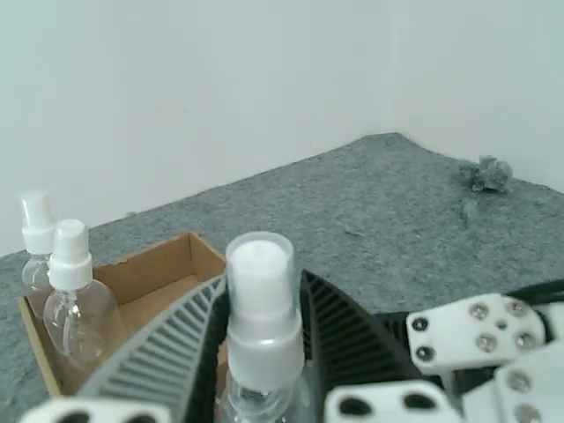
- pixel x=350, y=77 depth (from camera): 71 cm
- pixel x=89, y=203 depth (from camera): 49 cm
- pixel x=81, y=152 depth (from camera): 46 cm
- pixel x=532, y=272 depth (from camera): 44 cm
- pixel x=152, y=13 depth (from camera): 45 cm
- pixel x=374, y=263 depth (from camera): 45 cm
